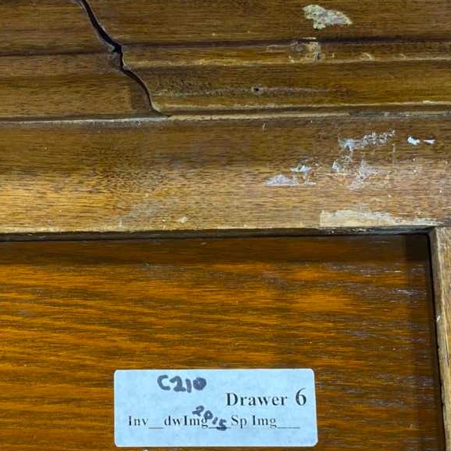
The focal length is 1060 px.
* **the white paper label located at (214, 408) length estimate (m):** 0.07
